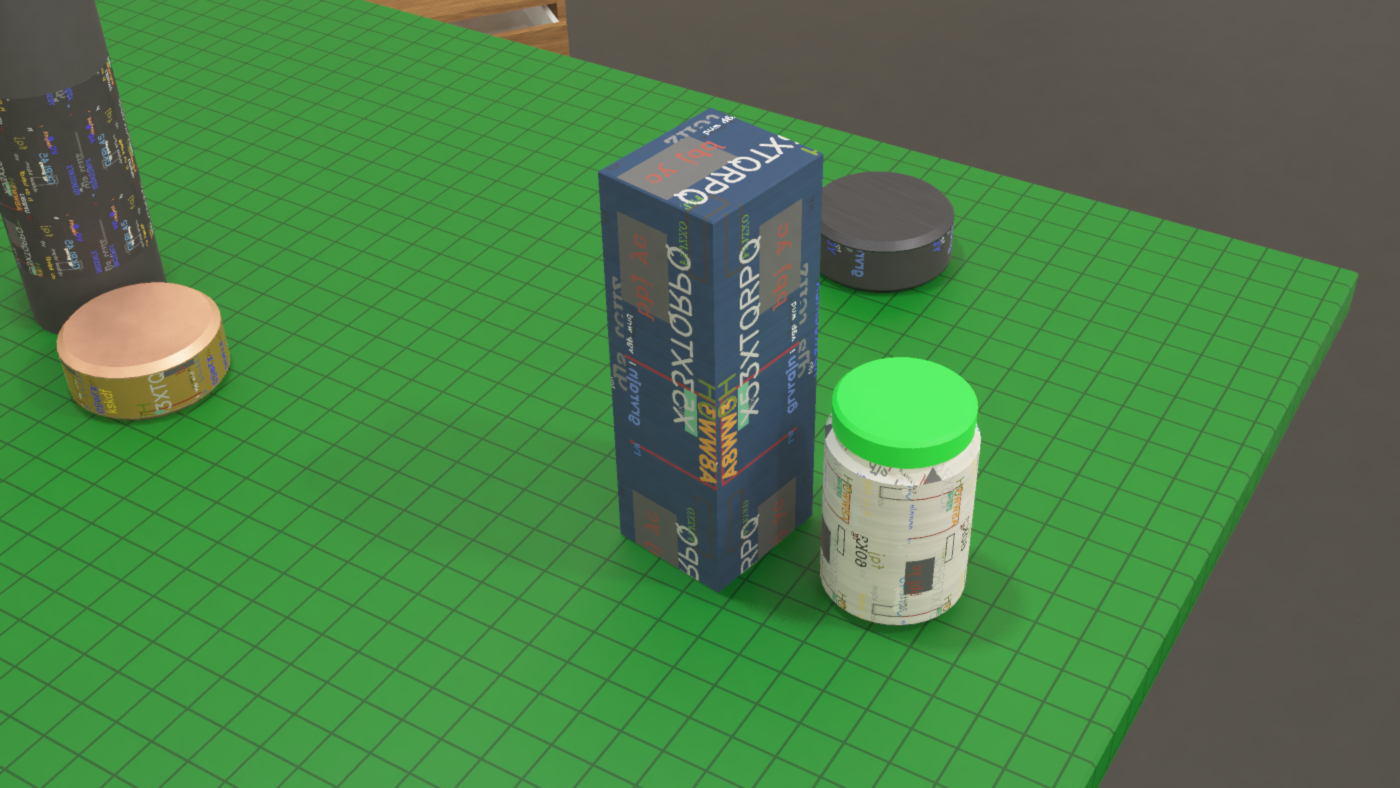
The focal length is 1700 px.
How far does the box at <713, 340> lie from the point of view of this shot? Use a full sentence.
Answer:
The box at <713, 340> has a depth from the camera of 697 millimeters.
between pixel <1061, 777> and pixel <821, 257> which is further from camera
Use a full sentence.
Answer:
Between pixel <821, 257> and pixel <1061, 777>, the one that lies farther from the camera is pixel <821, 257>.
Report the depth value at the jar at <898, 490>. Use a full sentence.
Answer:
The estimated depth of the jar at <898, 490> from the camera is 712 millimeters.
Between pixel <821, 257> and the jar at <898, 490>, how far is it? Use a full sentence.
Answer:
distance from the jar at <898, 490> to pixel <821, 257> is roughly 292 millimeters
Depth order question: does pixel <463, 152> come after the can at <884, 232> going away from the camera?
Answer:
yes
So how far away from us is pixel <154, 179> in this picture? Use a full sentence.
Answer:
The distance from the camera to pixel <154, 179> is 1090 millimeters.
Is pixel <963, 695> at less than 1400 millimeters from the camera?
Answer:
yes
